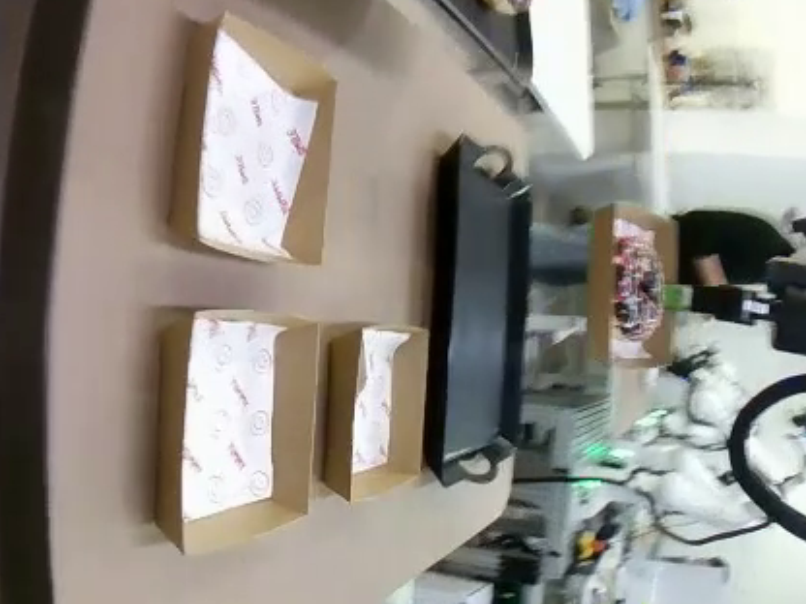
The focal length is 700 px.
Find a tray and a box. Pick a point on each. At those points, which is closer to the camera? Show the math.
Tray: at (483, 200), depth ≈ 83.0 cm
Box: at (289, 64), depth ≈ 45.0 cm
Depths: 45.0 < 83.0
Closer to the camera: box
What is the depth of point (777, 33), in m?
3.384
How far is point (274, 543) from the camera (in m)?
0.519
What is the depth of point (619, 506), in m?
3.102
